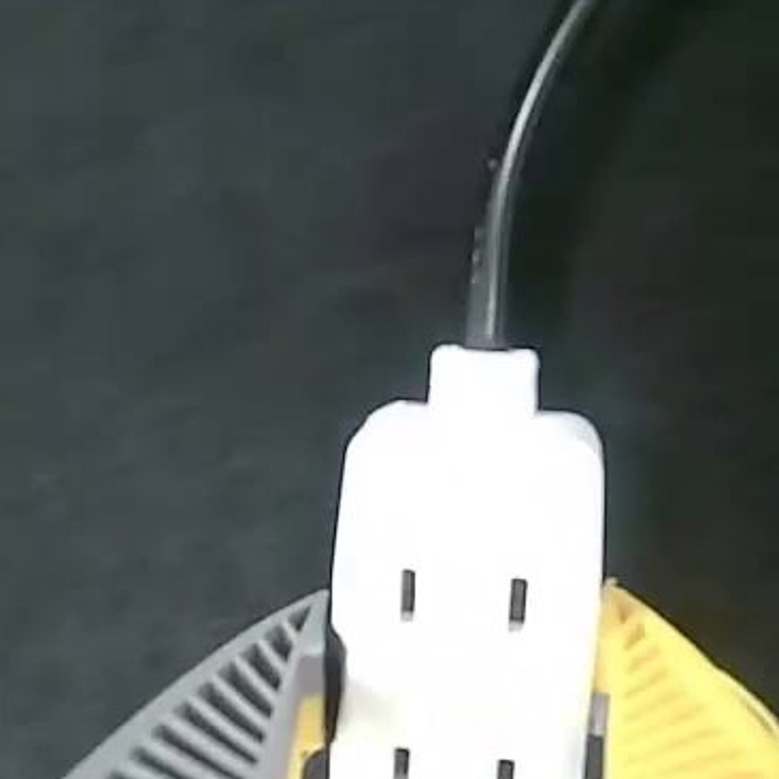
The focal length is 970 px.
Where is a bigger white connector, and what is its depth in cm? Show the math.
Pixel: (467, 567)
Endpoints: (334, 582), (598, 607)
Size in the image = √((598 - 334)² + (607 - 582)²) = 265 px
Physical size ≈ 2.7 cm
Distance from the camera = focal length · physical size / size in the image = 970 · 2.7 / 265 = 9.9 cm
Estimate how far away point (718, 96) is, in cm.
11.0
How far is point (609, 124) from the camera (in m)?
0.112
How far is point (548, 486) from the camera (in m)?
0.097
